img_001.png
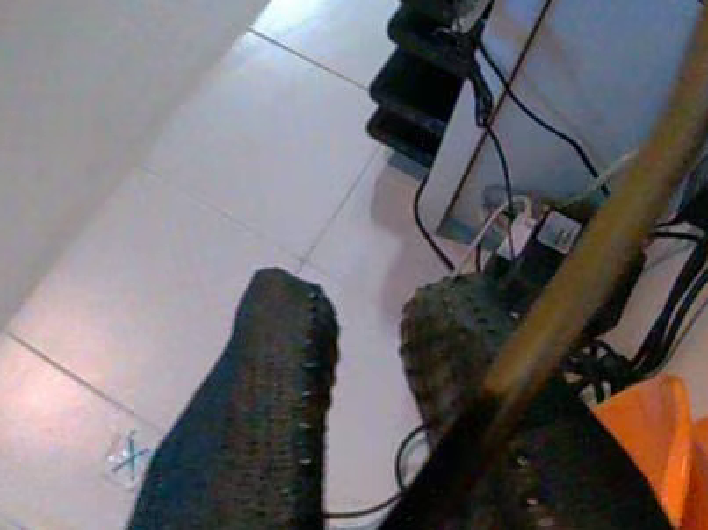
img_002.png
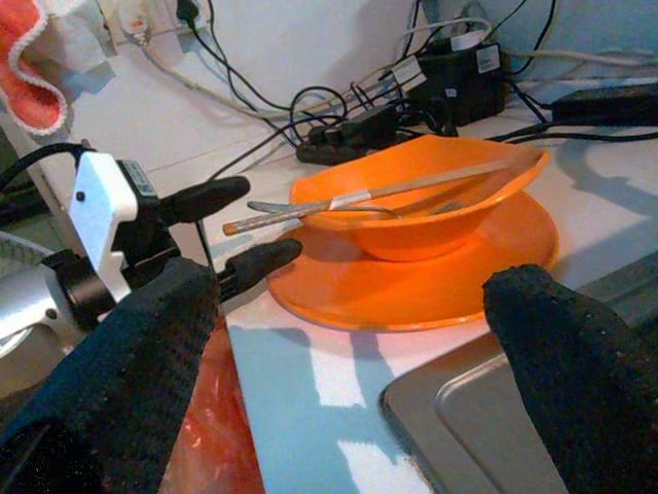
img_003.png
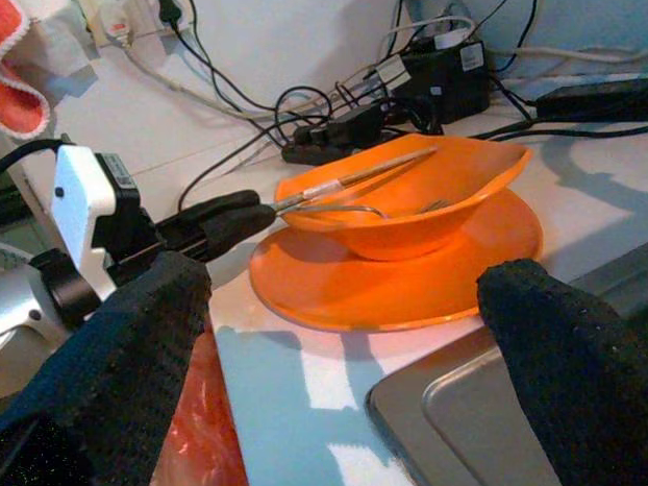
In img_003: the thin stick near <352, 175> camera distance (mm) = 377
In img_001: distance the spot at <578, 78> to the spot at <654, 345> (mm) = 214
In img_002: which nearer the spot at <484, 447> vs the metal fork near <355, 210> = spot at <484, 447>
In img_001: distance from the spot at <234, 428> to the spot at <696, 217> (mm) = 540
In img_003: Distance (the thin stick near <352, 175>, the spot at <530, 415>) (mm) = 309
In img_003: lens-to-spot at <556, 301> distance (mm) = 76
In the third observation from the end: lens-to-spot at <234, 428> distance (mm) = 65
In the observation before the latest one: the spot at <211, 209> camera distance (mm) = 308
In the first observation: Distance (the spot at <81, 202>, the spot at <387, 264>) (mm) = 414
